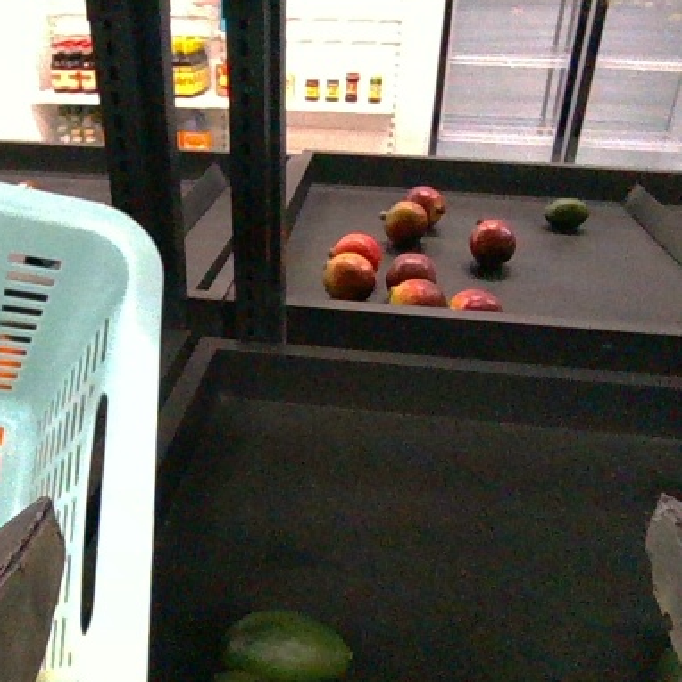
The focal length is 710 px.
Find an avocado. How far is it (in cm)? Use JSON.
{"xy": [286, 647], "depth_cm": 51.8}
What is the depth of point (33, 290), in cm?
34.8
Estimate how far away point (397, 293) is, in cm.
103.0
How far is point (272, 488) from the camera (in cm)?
75.3
